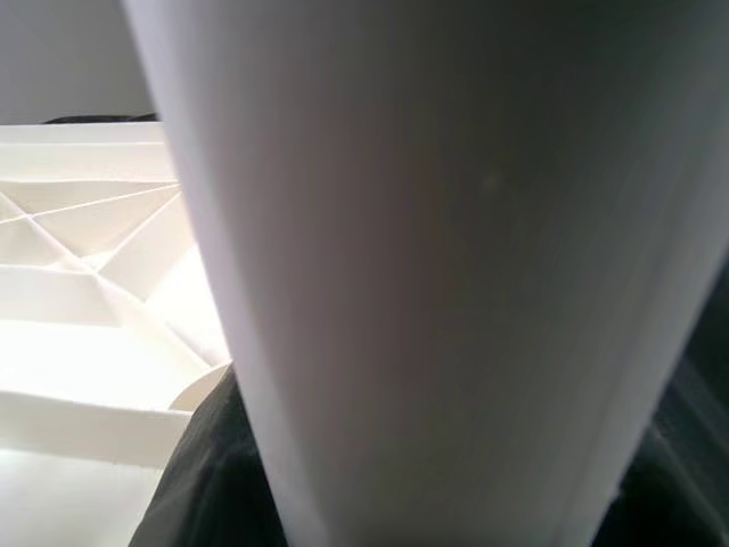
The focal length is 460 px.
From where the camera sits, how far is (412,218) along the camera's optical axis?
0.155ft

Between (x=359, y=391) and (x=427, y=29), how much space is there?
41 mm

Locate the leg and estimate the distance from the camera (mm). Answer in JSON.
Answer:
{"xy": [433, 274], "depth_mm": 49}

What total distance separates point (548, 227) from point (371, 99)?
22 mm

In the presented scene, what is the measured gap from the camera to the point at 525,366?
2.13 inches

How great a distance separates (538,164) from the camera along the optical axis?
0.146ft

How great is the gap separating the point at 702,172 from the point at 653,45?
19 mm

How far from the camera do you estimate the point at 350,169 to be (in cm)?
4.7

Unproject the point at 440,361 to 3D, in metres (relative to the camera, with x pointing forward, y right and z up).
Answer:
(0.054, 0.009, -0.011)

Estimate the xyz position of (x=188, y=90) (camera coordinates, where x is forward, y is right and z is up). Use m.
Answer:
(0.056, -0.022, 0.022)

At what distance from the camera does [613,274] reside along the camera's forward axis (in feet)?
0.17

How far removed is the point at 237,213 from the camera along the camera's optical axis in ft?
0.19

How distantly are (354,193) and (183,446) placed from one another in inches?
1.72

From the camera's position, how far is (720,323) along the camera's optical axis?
6.7 centimetres

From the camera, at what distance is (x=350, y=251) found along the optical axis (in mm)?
51
